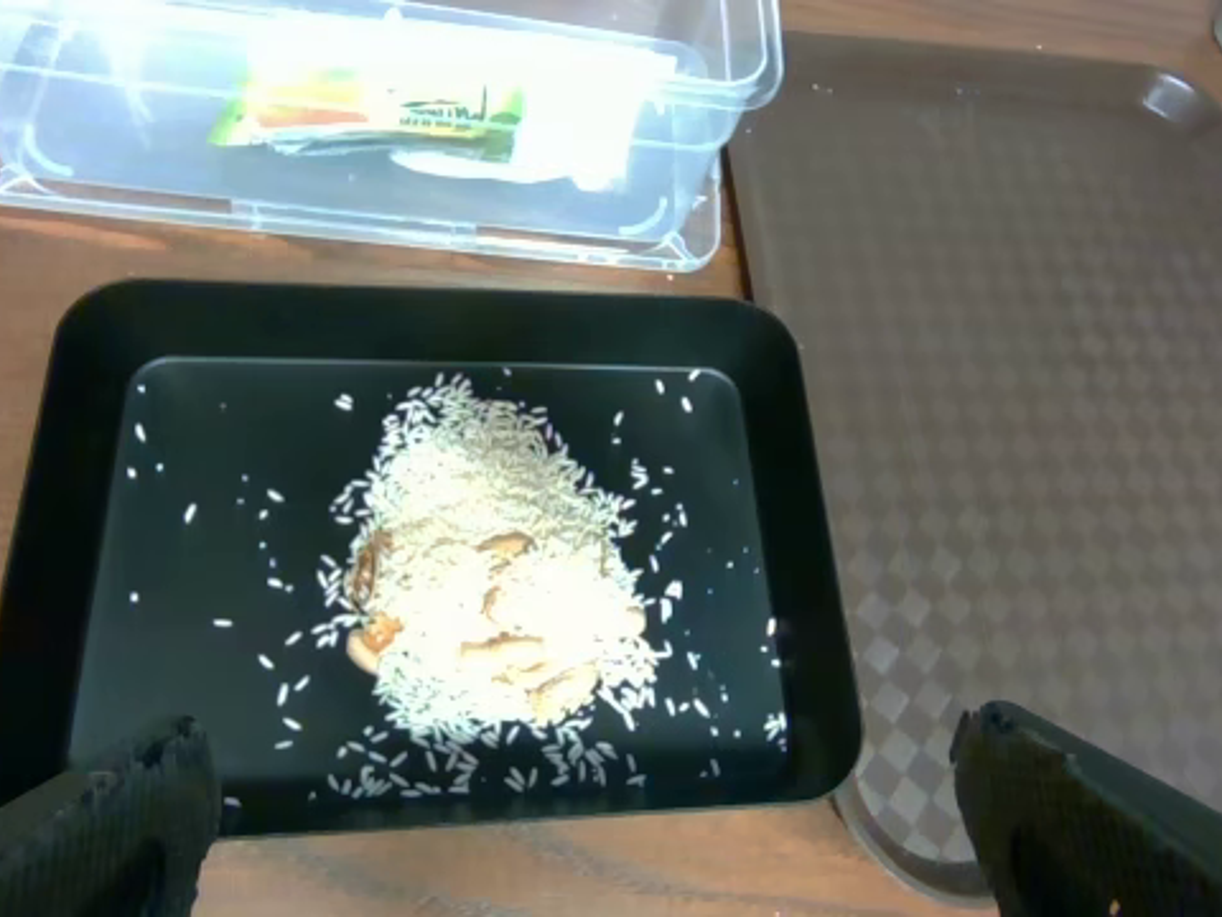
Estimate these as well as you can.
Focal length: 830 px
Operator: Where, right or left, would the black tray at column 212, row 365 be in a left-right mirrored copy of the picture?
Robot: right
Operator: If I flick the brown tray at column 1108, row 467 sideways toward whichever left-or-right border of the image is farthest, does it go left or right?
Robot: left
